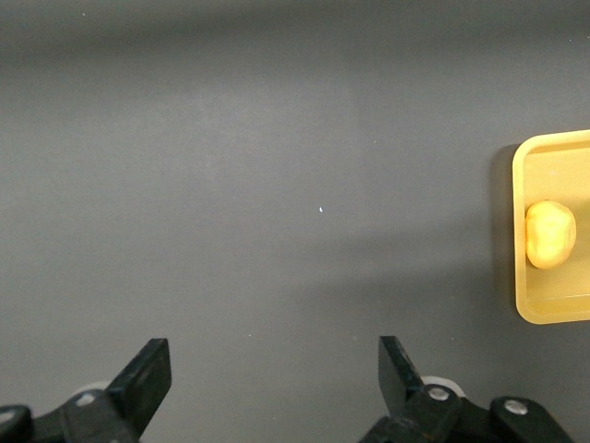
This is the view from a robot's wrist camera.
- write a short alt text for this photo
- a gripper's black fingers over a grey surface, with a yellow tray at the right holding a rounded yellow object.
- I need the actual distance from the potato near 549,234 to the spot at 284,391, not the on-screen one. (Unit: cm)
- around 44.1 centimetres
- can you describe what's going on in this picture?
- a plain grey surface takes up most of the view, with a yellow tray cut off at the right edge and a lumpy yellow object resting in it. two black gripper fingers poke in from the bottom, and nothing is held between them.
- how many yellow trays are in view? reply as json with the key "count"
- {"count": 1}
